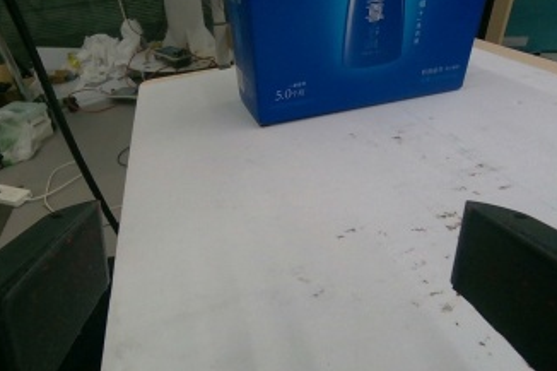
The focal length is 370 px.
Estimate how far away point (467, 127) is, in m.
0.35
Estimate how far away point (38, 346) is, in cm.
6.3
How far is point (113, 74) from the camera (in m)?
2.76
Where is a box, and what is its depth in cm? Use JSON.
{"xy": [344, 48], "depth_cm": 37.1}
